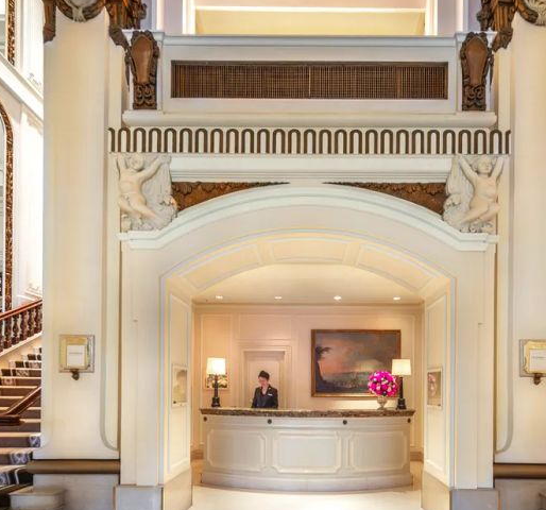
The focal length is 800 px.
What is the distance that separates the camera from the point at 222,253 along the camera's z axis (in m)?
7.69

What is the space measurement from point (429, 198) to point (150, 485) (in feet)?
12.1

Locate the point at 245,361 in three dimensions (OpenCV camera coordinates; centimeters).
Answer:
(-46, 181, 1376)

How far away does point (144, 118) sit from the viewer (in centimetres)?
771

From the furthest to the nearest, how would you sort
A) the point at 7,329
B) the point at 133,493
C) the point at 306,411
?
1. the point at 7,329
2. the point at 306,411
3. the point at 133,493

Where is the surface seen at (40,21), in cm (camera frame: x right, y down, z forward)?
(-457, -459, 1594)

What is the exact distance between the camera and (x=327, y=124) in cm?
766

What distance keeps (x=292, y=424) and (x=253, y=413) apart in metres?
0.53

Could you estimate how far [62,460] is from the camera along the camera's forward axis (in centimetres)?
759

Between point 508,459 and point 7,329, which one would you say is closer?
point 508,459

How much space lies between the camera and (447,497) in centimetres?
730

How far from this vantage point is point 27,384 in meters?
11.4

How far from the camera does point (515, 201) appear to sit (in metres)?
7.51

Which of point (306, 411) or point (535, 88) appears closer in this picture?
point (535, 88)

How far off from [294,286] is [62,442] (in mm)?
4852

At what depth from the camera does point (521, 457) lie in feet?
24.3

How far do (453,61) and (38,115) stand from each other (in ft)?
31.7

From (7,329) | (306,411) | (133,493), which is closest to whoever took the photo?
(133,493)

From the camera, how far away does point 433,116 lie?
759 cm

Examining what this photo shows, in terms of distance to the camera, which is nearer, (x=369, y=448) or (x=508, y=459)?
(x=508, y=459)

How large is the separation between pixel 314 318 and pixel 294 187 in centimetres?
638

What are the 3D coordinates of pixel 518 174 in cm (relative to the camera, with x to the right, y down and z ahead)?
(233, -76, 751)

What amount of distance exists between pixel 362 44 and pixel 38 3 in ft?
32.6
